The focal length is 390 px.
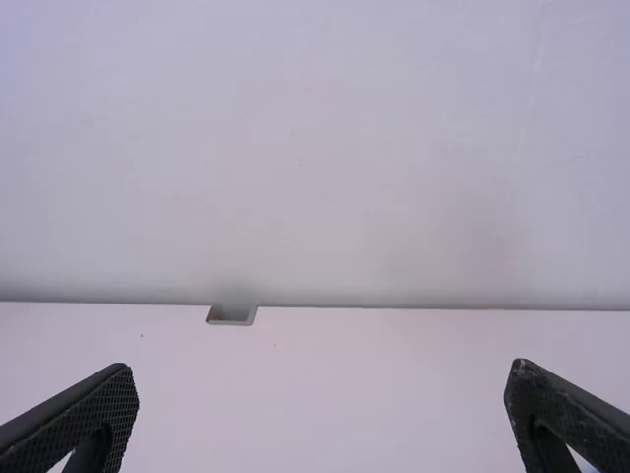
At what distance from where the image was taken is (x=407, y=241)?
44.7 cm

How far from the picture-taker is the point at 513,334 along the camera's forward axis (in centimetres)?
43.8

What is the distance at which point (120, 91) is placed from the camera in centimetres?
38.5

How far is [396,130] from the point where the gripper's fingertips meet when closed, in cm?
32.0

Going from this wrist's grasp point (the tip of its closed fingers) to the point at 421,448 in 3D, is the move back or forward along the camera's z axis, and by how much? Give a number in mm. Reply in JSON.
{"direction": "forward", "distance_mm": 260}

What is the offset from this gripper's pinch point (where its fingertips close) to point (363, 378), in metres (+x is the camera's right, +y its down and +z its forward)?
(0.051, 0.114, 0.322)

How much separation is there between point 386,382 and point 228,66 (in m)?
0.354

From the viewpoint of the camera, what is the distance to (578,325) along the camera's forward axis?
0.438 metres

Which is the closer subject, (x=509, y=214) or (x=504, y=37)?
(x=504, y=37)

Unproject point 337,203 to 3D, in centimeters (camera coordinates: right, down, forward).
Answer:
(2.3, -4.2, 42.9)

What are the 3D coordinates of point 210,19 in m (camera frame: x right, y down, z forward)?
(-0.093, -0.194, 0.335)

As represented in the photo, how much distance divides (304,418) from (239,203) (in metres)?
0.243

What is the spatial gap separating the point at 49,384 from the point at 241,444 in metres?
0.257

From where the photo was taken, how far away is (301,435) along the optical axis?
14.87 inches

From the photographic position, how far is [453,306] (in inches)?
19.50

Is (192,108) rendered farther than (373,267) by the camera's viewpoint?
No

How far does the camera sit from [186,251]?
50.3 cm

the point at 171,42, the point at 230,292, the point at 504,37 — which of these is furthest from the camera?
the point at 230,292

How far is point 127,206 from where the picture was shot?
0.472 metres

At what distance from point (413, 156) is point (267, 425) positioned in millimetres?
308

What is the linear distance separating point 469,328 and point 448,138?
22.3 cm

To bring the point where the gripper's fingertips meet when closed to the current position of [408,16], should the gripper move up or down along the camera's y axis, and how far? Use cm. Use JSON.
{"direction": "up", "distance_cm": 21.9}

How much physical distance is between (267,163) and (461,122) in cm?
19.6

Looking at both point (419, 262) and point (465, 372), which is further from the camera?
point (419, 262)

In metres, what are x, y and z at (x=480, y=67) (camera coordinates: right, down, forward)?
(0.141, -0.149, 0.329)

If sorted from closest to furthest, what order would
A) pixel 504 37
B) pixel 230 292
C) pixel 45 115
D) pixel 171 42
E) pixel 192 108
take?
pixel 504 37
pixel 171 42
pixel 192 108
pixel 45 115
pixel 230 292

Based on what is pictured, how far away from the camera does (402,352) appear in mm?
438
